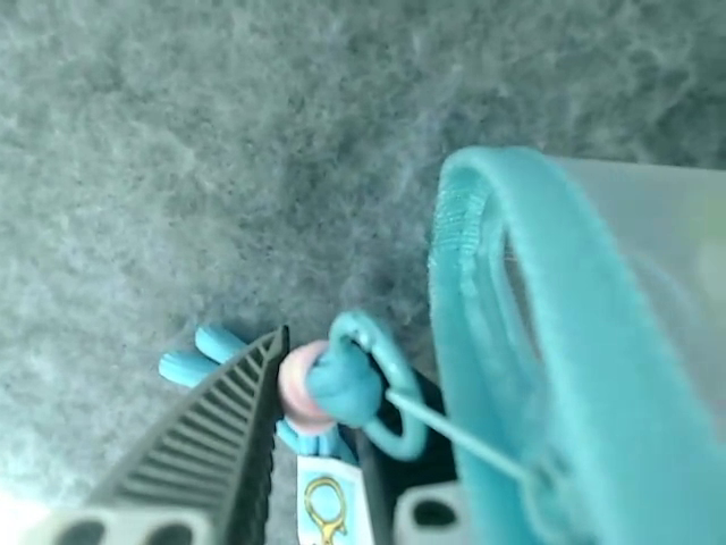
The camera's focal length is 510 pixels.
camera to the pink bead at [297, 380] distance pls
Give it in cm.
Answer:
12.1
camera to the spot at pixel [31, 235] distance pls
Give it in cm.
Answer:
12.8
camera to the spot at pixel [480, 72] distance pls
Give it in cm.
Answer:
11.3
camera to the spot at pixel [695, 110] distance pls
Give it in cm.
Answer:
11.2
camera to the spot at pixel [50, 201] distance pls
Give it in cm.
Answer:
12.6
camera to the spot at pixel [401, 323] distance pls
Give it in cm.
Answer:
12.9
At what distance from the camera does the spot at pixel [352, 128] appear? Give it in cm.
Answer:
11.8
